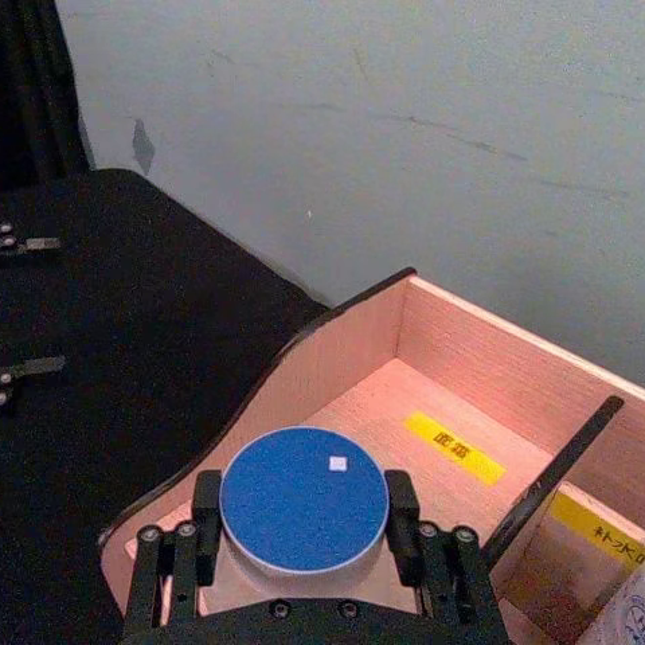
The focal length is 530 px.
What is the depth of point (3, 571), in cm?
29.3
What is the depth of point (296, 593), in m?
0.133
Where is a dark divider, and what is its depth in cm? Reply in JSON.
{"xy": [575, 449], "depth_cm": 18.7}
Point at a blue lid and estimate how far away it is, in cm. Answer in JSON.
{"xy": [305, 501], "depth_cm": 14.3}
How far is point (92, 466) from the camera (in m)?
0.349
